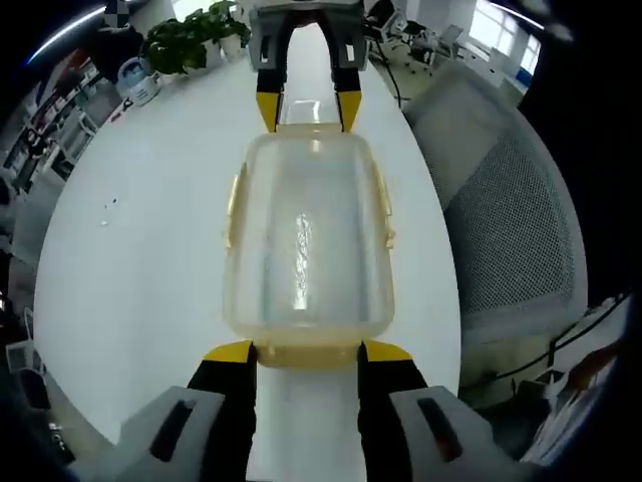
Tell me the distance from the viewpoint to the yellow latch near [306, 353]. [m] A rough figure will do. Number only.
0.10
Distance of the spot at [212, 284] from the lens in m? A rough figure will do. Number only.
0.23
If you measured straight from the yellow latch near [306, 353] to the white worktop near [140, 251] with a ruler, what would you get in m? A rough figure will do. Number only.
0.30
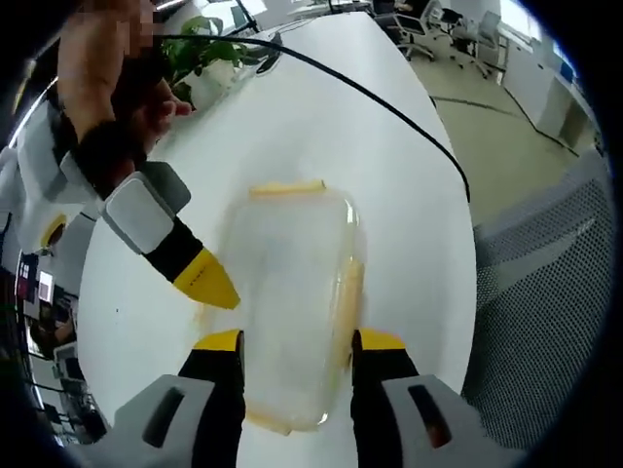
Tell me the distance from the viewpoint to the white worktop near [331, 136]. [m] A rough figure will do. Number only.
0.26
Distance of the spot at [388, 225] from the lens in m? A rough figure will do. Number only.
0.19
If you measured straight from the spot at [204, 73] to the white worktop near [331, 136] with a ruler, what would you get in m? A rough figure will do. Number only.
0.42
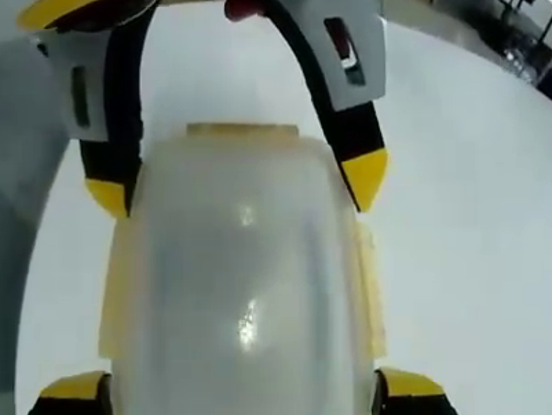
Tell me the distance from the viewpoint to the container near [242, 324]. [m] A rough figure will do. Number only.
0.13
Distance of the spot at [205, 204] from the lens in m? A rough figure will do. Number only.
0.16
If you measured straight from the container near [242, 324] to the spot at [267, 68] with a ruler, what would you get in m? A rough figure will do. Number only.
0.28
